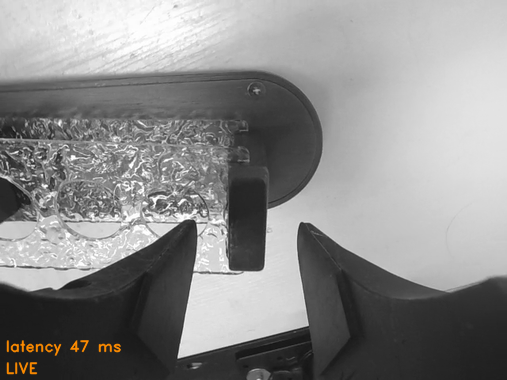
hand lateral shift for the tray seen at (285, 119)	25 millimetres right
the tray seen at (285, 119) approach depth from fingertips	89 millimetres
